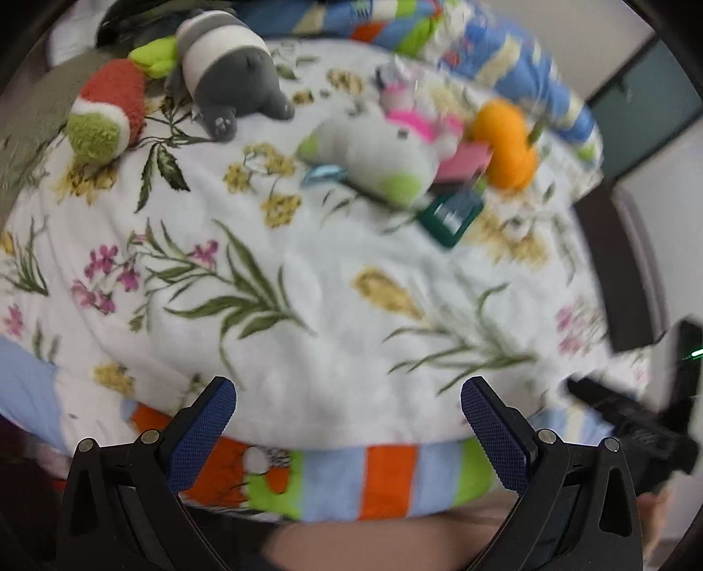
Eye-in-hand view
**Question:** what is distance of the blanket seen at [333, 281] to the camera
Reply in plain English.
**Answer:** The camera is 24 cm from the blanket seen at [333, 281].

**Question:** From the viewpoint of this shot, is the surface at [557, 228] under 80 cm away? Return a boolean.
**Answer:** true

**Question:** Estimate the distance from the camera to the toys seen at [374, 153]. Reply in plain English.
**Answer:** It's 22 cm away.

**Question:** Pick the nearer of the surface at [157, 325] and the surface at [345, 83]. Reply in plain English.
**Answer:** I'd say the surface at [157, 325].

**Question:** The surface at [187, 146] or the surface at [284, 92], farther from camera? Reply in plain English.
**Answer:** That would be the surface at [284, 92].

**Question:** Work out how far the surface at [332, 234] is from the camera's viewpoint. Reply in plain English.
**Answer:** Looks like 25 cm.

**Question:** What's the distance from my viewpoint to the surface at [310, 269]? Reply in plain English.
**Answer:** That's 24 cm.

